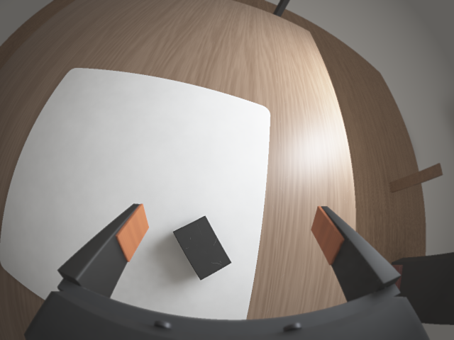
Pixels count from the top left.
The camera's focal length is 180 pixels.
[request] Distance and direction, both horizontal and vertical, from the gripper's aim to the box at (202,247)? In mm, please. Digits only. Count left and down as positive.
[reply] +31, +91
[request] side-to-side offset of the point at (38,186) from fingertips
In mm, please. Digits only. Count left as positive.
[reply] +289
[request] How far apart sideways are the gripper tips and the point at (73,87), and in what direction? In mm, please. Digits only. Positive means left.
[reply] +295
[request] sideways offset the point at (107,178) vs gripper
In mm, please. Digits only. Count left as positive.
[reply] +165
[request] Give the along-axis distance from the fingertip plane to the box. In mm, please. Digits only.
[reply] 67
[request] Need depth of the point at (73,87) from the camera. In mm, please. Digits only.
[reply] 227
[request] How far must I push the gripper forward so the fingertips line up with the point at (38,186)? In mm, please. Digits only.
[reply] 58
